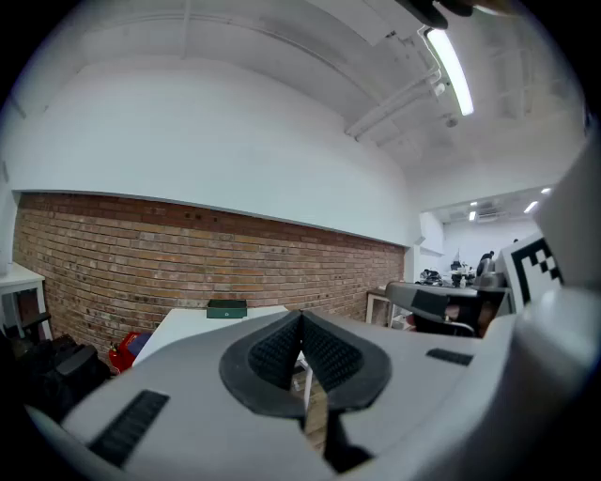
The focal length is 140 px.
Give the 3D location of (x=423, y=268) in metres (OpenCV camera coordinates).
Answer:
(3.052, 0.671, 2.821)

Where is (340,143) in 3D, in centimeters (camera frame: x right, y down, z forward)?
(49.4, -120.0, 150.6)

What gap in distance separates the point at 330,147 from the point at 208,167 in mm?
1256

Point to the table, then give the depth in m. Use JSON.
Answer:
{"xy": [188, 324], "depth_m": 0.591}

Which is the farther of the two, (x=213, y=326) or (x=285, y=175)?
(x=285, y=175)

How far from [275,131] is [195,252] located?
1168mm

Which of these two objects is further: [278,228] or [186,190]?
[278,228]

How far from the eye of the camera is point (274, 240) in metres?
1.13

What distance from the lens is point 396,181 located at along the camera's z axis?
2.27 m

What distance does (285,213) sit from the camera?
3.423ft

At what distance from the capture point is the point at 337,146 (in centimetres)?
146.3

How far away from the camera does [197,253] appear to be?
83.6 centimetres

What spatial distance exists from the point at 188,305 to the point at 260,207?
84.4 cm

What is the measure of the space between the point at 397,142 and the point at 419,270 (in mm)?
2509

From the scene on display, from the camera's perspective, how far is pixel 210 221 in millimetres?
897

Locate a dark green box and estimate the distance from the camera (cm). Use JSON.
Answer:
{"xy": [225, 307], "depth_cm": 75.8}

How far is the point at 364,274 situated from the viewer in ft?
5.55

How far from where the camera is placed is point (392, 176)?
218.5 centimetres

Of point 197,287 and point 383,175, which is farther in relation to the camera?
point 383,175
